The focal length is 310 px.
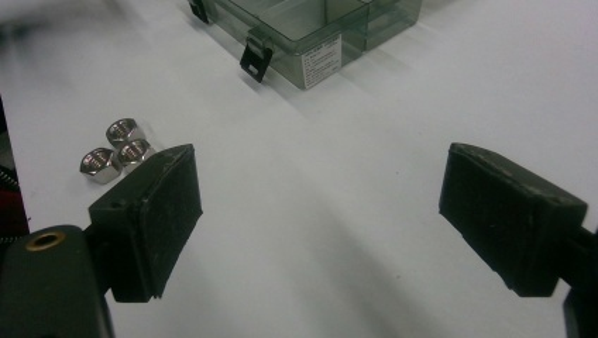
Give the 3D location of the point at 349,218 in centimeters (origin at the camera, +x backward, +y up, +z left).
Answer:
(-16.3, -2.7, -2.7)

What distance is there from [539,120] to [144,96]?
0.278 meters

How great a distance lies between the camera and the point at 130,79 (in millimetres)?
261

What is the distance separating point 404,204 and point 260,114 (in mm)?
114

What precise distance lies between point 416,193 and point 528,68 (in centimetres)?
13.5

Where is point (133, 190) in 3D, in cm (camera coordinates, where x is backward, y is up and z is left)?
(-7.1, -0.5, 3.8)

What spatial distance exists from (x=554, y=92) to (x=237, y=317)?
0.233 m

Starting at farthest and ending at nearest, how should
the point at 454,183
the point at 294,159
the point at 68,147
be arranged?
the point at 68,147 → the point at 294,159 → the point at 454,183

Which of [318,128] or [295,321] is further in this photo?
[318,128]

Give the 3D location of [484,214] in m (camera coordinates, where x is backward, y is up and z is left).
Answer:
(-0.082, -0.012, -0.050)

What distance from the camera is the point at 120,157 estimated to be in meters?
0.195

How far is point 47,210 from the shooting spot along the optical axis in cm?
19.0

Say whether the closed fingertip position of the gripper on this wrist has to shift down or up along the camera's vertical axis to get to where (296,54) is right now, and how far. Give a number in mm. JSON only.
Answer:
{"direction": "up", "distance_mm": 80}

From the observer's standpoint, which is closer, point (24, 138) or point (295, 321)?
point (295, 321)

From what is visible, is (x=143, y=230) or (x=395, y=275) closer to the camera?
(x=143, y=230)

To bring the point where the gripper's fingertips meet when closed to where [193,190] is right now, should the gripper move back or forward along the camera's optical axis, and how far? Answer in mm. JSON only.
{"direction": "back", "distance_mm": 18}

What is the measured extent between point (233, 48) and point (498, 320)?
0.263 m

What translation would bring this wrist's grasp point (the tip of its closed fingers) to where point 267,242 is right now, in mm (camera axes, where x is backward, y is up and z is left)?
(-48, -32, 25)

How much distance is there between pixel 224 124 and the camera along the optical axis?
0.216 meters

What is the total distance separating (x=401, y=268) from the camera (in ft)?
0.475

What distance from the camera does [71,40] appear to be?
0.316m

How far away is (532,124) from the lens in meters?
0.184

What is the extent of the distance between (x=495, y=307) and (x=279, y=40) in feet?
0.617

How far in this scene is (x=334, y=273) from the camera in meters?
0.147

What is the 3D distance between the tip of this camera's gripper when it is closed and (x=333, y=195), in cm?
6.2

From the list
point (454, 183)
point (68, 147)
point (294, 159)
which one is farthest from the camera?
point (68, 147)

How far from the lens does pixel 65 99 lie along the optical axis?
257mm
